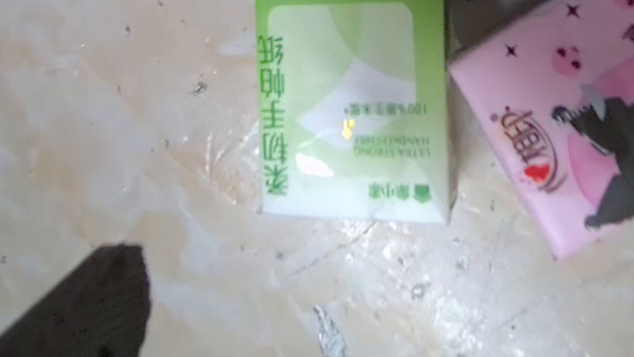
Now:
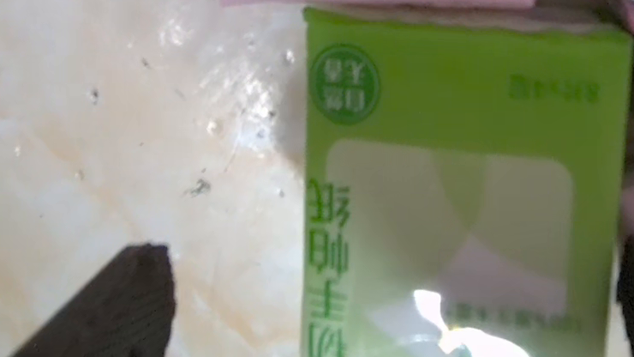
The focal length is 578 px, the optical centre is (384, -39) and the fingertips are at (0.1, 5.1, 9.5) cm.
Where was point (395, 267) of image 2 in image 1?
[312, 85]
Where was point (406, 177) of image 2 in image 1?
[315, 24]
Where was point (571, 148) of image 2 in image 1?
out of view
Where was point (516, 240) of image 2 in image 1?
[383, 57]
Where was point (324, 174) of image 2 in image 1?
[267, 31]
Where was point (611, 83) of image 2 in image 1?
out of view
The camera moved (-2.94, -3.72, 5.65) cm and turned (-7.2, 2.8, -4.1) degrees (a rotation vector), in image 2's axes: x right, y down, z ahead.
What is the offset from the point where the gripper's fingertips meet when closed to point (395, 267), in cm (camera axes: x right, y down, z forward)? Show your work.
Same point in image 1: (312, 85)
Lens distortion: small
With the camera's turn undone = (312, 85) rotated by (7.2, -2.8, 4.1) degrees = (279, 5)
Parallax in y = 5 - 267 = -262 px
Pixels from centre = 5 - (-39) = 44 px
Depth = (focal length * move down - pixels from centre * move ahead) / parallax = (578 * (-3.72) - 44 * 5.65) / (-262) = (-2150.16 - 248.6) / (-262) = -2398.76 / (-262) = 9.2 cm
Right of the camera ~ 0.2 cm
Down from the camera ~ 4.5 cm
From the fingertips = (right, down, depth) - fingertips = (0.2, 4.5, 9.2) - (0.1, 5.1, 9.5) = (0.1, -0.6, -0.3) cm
Would closing now pinch that exact spot? yes
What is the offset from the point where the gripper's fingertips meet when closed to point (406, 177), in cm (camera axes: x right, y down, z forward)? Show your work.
Same point in image 1: (315, 24)
Lens distortion: small
With the camera's turn undone = (315, 24) rotated by (7.2, -2.8, 4.1) degrees = (285, -55)
Parallax in y = -55 - 177 = -232 px
Pixels from centre = -55 - (-39) = -16 px
Depth = (focal length * move down - pixels from centre * move ahead) / parallax = (578 * (-3.72) - (-16) * 5.65) / (-232) = (-2150.16 - (-90.4)) / (-232) = -2059.76 / (-232) = 8.9 cm
Right of the camera ~ 0.3 cm
Down from the camera ~ 3.1 cm
From the fingertips = (right, down, depth) - fingertips = (0.3, 3.1, 8.9) - (0.1, 5.1, 9.5) = (0.2, -2.0, -0.6) cm
Would closing now pinch that exact spot? no
